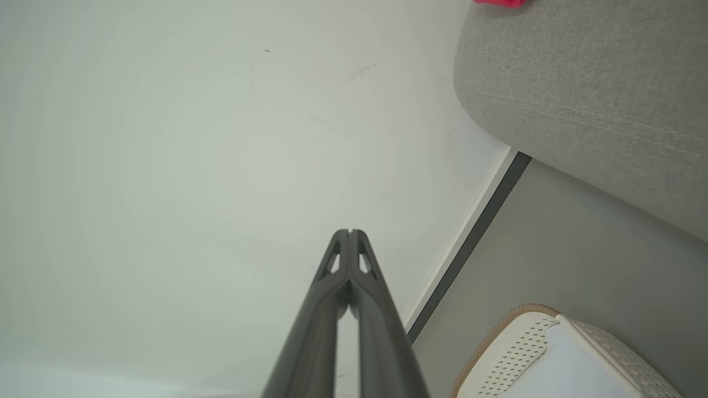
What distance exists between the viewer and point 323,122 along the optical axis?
0.520 meters

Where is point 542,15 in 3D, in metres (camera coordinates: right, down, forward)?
(0.156, -0.166, 0.205)

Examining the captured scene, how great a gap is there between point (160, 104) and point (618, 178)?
0.639m

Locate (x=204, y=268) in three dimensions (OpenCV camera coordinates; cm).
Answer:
(-36.1, 12.1, 65.7)

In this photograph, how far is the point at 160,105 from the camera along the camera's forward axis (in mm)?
474

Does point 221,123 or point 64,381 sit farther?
point 64,381

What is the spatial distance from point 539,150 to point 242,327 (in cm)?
80.8

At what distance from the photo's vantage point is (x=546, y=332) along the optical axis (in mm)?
408

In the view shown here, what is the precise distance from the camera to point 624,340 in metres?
0.367

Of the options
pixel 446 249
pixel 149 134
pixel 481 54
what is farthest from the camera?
pixel 446 249

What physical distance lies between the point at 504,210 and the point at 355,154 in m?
0.392

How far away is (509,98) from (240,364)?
3.194 ft

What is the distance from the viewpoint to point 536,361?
44.3cm

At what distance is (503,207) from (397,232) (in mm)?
266

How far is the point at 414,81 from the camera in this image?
1.639 feet

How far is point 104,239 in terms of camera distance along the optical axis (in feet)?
1.927

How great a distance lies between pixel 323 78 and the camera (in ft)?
1.583

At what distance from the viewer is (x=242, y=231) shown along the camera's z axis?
0.618 metres

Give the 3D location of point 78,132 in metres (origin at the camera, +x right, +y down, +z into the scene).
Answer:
(-0.509, -0.163, 0.477)

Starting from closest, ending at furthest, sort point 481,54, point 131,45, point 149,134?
point 481,54, point 131,45, point 149,134

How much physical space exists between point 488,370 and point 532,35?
48.7cm

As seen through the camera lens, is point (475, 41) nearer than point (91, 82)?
Yes

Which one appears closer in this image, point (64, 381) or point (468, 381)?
point (468, 381)
